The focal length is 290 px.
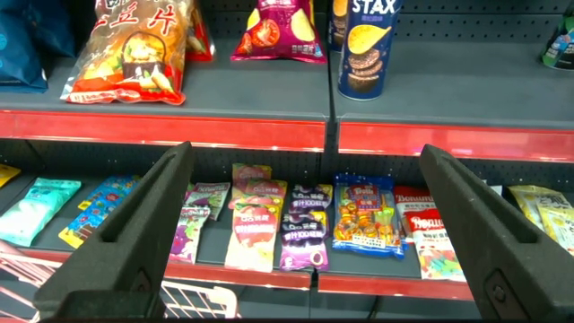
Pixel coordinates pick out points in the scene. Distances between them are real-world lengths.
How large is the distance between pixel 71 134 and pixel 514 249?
520 mm

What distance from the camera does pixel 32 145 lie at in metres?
0.88

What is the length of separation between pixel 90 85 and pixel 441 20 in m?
0.62

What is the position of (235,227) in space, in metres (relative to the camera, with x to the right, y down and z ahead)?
(-0.124, 0.146, 0.715)

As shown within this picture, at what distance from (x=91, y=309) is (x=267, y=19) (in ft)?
1.66

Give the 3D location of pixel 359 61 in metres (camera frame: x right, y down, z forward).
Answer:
(0.096, -0.140, 0.391)

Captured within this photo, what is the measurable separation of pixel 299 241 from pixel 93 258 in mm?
649

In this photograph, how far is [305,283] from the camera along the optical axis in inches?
26.08

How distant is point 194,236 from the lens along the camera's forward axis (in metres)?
0.70

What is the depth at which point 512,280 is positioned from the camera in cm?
7.7

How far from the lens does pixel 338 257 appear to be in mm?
679

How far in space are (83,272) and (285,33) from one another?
1.606 feet

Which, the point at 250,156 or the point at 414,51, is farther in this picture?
the point at 250,156

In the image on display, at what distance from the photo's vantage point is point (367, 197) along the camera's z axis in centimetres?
76.7

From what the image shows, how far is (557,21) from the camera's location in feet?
1.81

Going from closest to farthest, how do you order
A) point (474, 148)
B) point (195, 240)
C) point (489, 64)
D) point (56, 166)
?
point (474, 148)
point (489, 64)
point (195, 240)
point (56, 166)

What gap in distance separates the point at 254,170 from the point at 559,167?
2.750ft

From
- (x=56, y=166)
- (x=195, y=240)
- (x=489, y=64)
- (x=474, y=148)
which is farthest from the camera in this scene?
(x=56, y=166)

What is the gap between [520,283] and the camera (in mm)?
74

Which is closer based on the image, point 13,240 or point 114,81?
point 114,81

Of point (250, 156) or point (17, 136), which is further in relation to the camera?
point (250, 156)

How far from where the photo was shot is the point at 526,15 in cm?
55.2

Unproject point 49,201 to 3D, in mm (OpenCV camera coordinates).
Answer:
(-669, 97, 831)
